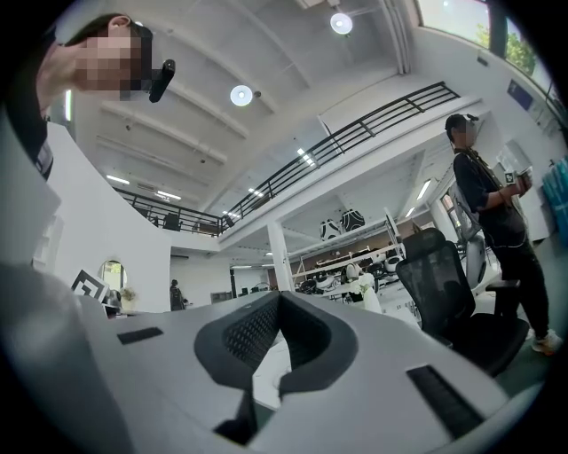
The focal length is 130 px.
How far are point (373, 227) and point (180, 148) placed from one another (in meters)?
6.682

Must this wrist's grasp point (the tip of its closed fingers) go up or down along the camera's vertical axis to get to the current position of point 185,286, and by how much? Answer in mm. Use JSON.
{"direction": "down", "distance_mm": 2043}

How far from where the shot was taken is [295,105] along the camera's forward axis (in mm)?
3255

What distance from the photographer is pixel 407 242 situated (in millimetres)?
709

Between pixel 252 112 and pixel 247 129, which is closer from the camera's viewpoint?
pixel 252 112

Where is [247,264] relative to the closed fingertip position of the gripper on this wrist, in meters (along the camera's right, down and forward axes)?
(-1.792, 1.911, 6.186)

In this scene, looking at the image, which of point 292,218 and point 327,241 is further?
point 292,218

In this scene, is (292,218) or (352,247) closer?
(292,218)

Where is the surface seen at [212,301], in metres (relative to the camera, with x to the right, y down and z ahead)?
(-2.564, 2.752, 4.097)

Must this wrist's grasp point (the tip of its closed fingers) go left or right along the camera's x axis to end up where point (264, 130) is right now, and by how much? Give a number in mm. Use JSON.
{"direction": "left", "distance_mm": 661}

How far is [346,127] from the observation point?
225.2cm

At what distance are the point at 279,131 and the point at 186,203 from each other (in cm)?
635.9

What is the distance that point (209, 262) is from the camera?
4646 millimetres

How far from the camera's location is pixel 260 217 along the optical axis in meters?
3.096

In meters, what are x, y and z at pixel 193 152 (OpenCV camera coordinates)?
(-3.664, -2.940, 4.457)

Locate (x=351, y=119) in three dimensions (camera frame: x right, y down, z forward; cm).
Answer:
(157.2, -244.2, 240.5)

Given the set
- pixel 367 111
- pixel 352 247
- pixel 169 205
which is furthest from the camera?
pixel 352 247

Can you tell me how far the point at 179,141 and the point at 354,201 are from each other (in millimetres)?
6304

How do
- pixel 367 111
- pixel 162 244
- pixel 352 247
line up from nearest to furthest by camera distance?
pixel 162 244 → pixel 367 111 → pixel 352 247

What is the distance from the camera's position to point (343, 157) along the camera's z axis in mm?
1988

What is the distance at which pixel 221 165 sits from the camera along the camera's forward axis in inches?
211.56

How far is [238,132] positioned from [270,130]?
53.00 inches

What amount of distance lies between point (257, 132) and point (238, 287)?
22.727ft

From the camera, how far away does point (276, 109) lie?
11.832 feet

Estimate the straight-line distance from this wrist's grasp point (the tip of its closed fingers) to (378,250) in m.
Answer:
2.027

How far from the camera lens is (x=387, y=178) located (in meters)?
2.330

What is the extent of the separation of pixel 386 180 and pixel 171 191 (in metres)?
8.763
